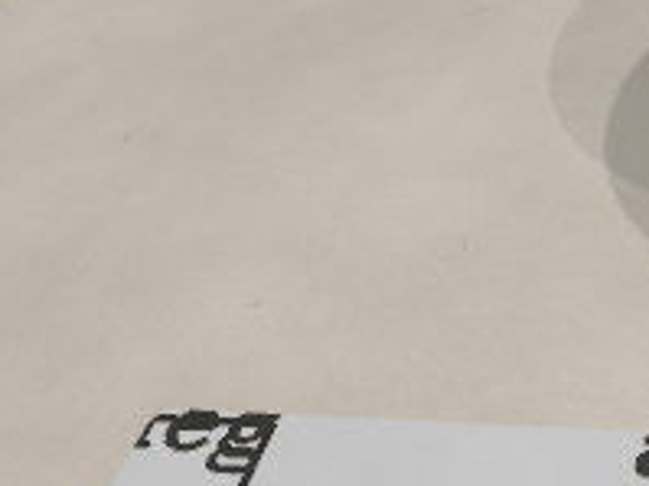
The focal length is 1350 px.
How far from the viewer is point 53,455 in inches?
6.80

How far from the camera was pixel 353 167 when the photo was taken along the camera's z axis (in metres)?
0.204

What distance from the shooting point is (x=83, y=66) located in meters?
0.257

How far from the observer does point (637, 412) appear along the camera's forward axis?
149mm

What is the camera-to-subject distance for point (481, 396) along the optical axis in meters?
0.158

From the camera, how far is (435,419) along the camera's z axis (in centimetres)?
15.7

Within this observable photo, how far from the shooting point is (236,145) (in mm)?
219
